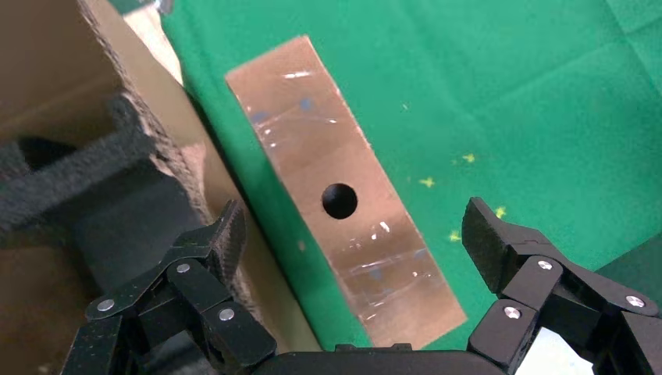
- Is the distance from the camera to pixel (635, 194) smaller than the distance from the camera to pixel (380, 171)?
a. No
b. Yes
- a
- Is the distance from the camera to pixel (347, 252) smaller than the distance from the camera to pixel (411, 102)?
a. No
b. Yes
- b
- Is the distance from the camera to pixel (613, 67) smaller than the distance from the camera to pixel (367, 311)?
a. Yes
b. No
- b
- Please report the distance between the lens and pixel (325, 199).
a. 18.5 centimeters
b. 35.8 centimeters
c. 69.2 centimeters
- a
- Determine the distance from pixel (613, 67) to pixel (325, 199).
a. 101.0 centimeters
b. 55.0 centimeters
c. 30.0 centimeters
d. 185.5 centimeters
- b
